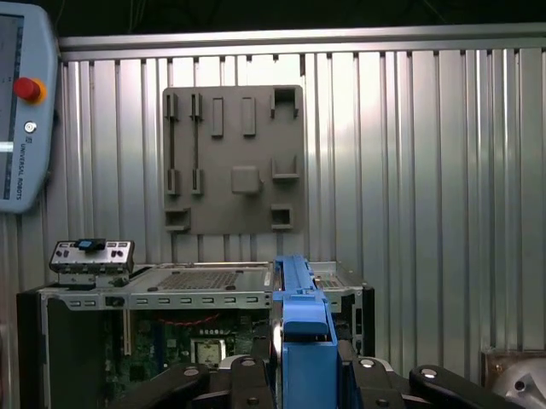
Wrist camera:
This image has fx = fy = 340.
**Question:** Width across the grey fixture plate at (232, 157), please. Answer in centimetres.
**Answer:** approx. 20.6 centimetres

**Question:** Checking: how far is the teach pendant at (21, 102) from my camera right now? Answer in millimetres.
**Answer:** approx. 470 millimetres

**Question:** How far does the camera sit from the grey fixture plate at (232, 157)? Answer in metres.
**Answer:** approx. 0.495 metres

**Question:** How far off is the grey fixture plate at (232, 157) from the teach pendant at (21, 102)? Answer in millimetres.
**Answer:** approx. 305 millimetres

